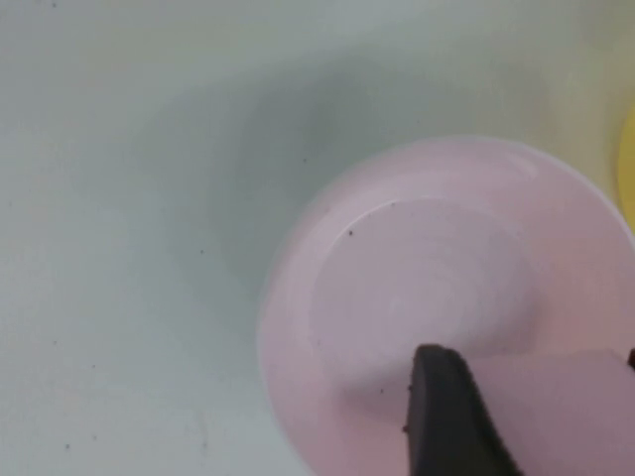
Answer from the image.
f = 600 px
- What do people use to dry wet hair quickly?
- A hair dryer
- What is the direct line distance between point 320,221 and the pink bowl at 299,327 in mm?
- 39 mm or so.
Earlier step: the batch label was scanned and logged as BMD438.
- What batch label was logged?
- BMD438
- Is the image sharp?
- No, the picture looks soft and somewhat blurry.
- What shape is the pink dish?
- The pink dish is round.
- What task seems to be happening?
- The gripper seems to be placing something on a dish or picking it up from there.
